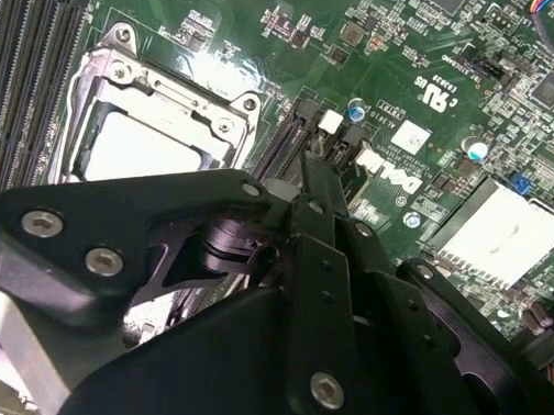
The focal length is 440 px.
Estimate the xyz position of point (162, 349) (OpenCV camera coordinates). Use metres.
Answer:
(-0.018, 0.022, 0.067)

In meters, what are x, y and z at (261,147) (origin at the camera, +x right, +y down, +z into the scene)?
(-0.007, -0.026, 0.190)

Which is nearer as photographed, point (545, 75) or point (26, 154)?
point (545, 75)

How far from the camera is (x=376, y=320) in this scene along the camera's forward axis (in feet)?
0.321

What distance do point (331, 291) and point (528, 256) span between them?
0.154m

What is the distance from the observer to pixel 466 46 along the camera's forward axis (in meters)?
0.165

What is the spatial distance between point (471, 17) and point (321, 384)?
0.151 meters

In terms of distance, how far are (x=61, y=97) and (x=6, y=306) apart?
136 millimetres

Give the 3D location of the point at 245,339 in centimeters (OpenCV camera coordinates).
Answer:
(-0.5, 2.3, 7.6)

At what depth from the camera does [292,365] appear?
0.219 feet

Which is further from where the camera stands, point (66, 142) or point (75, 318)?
point (66, 142)

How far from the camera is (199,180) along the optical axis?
0.362ft

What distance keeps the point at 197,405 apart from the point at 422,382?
39 mm

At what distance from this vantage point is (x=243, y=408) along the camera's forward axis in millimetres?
64

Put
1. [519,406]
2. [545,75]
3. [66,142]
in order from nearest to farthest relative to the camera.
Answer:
[519,406], [545,75], [66,142]

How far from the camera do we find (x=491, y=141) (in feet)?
0.604

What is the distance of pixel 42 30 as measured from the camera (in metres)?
0.167

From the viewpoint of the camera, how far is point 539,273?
220 millimetres

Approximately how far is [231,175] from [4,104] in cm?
12.7

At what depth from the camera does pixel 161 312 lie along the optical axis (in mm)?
246

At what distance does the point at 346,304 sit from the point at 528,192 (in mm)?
151

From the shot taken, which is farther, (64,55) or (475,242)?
(475,242)

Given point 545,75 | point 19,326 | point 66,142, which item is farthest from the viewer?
point 66,142
